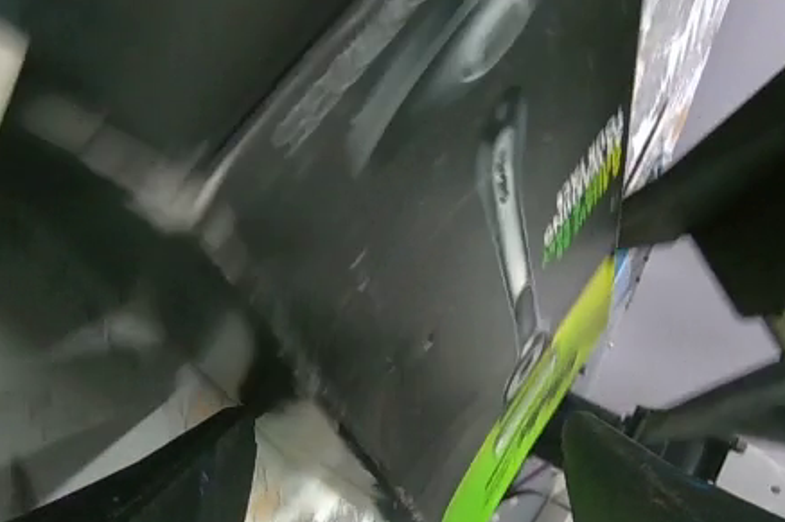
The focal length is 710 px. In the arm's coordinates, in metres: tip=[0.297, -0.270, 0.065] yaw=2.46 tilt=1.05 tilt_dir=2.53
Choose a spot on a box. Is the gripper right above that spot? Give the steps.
Box: pixel (446, 173)
Going straight down, the gripper lands at: (406, 425)
Gap right in the image ≈ 0.004 m
Gap up in the image ≈ 0.061 m
Image right, in the arm's axes = (cos(yaw), sin(yaw)) = (cos(2.46), sin(2.46)) = (-0.777, 0.630)
Image up, in the arm's axes = (-sin(yaw), cos(yaw)) = (-0.630, -0.777)
Move = gap right × image right + gap up × image up = 0.004 × (-0.777, 0.630) + 0.061 × (-0.630, -0.777) = (-0.042, -0.045) m
Goal = tip + move = (0.297, -0.270) + (-0.042, -0.045) = (0.255, -0.315) m
Length of the move = √((-0.042)² + (-0.045)²) = 0.062 m
Lined up (within 0.02 m)? 0.062 ≥ 0.02, so no
